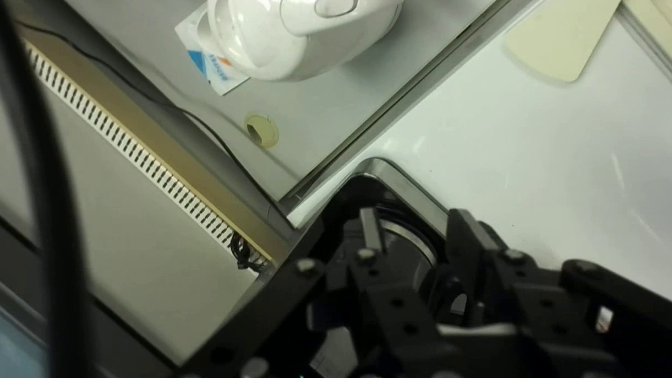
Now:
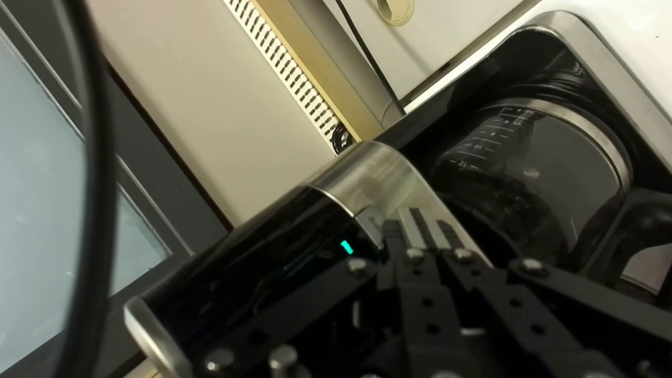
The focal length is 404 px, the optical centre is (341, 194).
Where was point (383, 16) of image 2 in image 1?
[255, 141]
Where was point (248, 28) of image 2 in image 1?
[138, 166]
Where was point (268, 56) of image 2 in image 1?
[160, 187]
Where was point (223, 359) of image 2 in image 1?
on the gripper
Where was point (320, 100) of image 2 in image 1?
[214, 217]
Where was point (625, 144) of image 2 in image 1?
[428, 237]
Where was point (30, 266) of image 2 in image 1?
out of view
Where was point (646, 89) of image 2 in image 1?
[434, 199]
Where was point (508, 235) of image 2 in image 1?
hidden
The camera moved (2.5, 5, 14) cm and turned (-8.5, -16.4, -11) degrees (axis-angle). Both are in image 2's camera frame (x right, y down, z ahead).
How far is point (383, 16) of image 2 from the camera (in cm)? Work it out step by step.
In image 1: (255, 141)
Lens distortion: small
With the camera's turn undone = (255, 141) rotated by (8.5, 16.4, 11) degrees = (388, 75)
Shift in y = 75 - 16 = 59 px
Pixels from centre = 75 - 194 = -119 px
Depth = (focal length × move down - pixels from centre × move ahead) / shift = (404 × 5 - (-119) × 14) / 59 = (2020 - (-1666)) / 59 = 3686 / 59 = 62.5 cm
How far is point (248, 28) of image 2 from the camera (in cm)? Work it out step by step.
In image 1: (138, 166)
Lens distortion: small
With the camera's turn undone = (138, 166) rotated by (8.5, 16.4, 11) degrees = (278, 85)
Shift in y = 85 - 28 = 57 px
Pixels from centre = 85 - 194 = -109 px
Depth = (focal length × move down - pixels from centre × move ahead) / shift = (404 × 5 - (-109) × 14) / 57 = (2020 - (-1526)) / 57 = 3546 / 57 = 62.2 cm
